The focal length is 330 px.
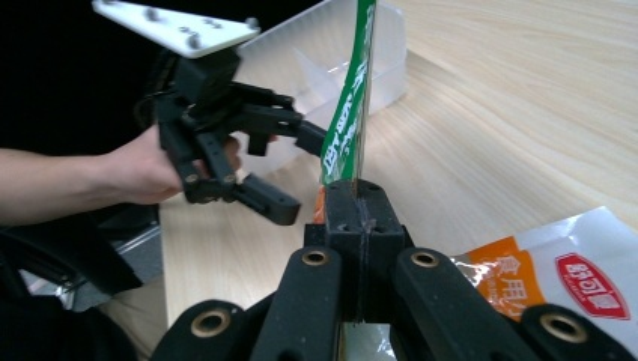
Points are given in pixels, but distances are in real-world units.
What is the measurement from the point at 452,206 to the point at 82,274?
59.0cm

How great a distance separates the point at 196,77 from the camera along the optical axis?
21.6cm

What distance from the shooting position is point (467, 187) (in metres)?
0.281

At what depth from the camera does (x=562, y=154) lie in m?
0.272

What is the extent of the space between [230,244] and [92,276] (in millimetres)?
378

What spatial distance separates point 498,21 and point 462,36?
49mm

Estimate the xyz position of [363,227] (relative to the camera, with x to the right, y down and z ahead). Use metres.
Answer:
(0.011, 0.011, 0.079)

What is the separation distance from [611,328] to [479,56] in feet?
1.060

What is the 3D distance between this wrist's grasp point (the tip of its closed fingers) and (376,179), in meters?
0.214

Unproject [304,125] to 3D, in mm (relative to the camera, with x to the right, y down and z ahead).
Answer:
(-11, -44, 262)

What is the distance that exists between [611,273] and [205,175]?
25.6cm

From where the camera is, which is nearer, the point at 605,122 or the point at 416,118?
the point at 605,122

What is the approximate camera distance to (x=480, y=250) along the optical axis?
0.708 ft

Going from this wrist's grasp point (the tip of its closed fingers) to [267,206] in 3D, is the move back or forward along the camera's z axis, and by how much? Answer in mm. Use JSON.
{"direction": "forward", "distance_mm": 94}

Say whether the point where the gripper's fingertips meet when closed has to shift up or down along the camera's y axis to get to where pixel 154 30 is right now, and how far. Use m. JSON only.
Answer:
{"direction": "up", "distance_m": 0.099}

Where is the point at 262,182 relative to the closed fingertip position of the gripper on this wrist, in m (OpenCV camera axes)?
(-0.045, -0.005, 0.097)

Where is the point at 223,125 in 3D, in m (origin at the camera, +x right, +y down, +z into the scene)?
(-0.073, -0.042, 0.251)

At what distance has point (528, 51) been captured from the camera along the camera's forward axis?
0.368m

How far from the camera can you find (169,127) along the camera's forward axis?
226mm

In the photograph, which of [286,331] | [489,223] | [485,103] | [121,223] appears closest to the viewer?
[286,331]

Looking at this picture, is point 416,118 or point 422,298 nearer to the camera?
point 422,298

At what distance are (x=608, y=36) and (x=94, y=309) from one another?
68.5 centimetres

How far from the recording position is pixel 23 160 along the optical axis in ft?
1.079

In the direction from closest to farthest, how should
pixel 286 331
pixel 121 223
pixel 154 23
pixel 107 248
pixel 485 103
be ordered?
pixel 286 331, pixel 154 23, pixel 485 103, pixel 107 248, pixel 121 223

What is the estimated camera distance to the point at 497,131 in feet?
1.015

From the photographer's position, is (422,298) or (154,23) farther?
(154,23)

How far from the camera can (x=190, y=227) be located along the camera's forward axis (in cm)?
36.4
